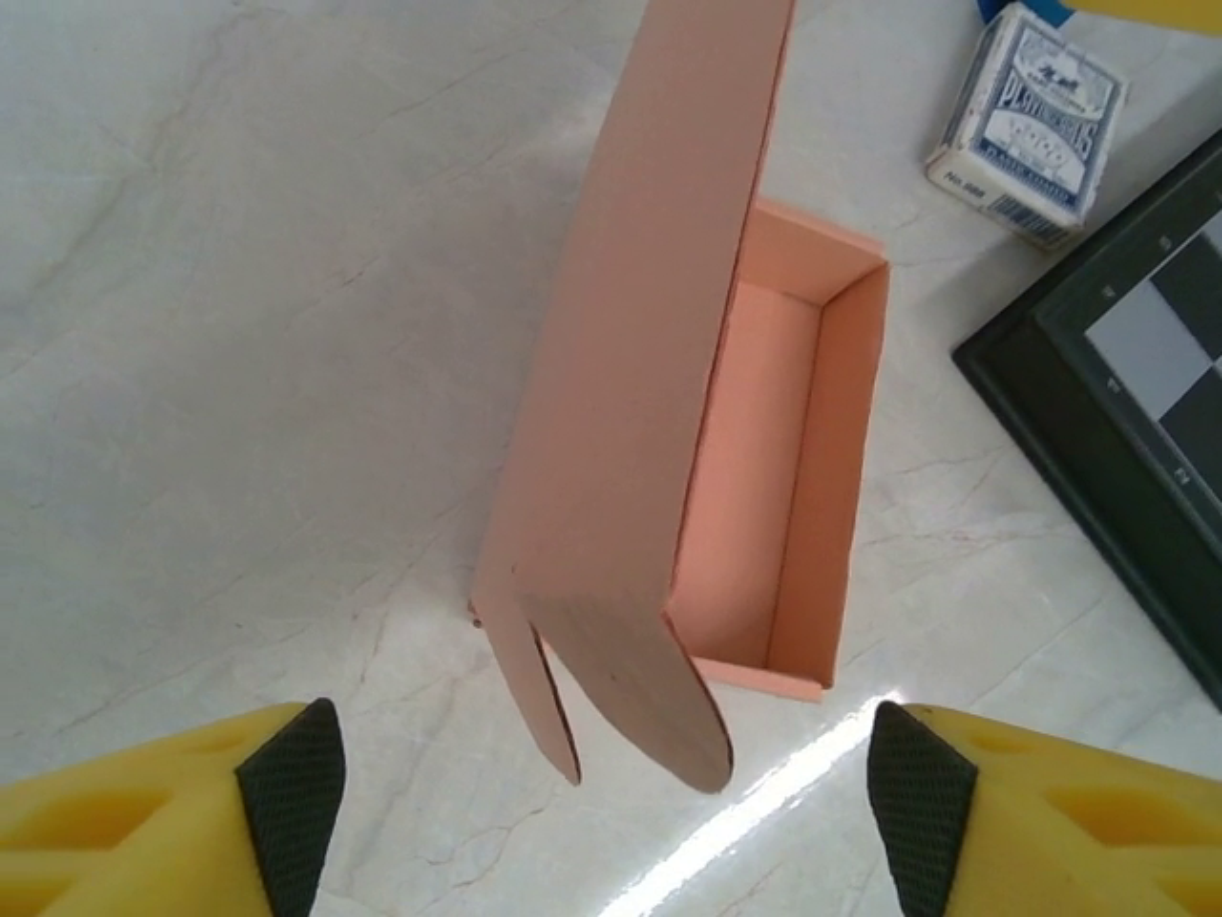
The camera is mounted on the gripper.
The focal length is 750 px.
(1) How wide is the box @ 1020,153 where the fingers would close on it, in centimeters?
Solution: 6.8 centimeters
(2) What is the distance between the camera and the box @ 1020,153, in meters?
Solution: 0.306 meters
